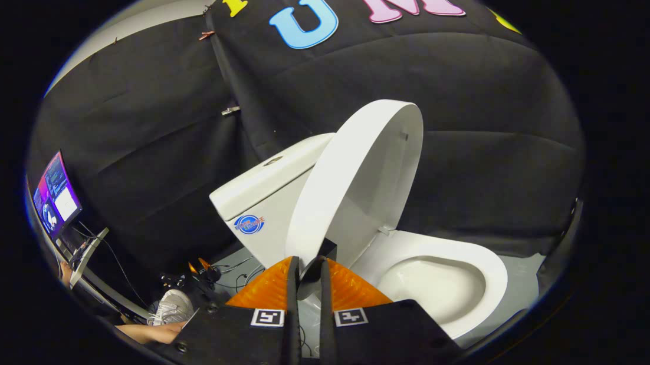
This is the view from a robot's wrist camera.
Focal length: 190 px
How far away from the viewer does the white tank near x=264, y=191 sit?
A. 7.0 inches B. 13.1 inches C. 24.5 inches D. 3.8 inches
B
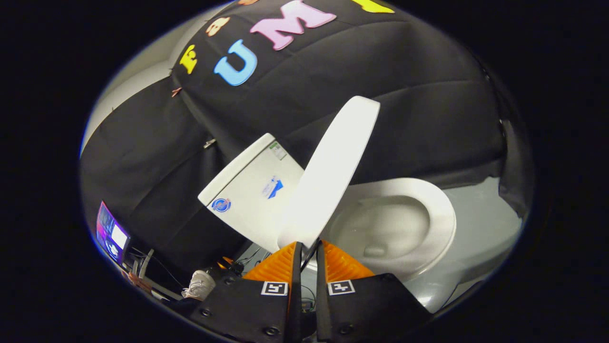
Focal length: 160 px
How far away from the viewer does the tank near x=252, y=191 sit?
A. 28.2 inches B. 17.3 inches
B
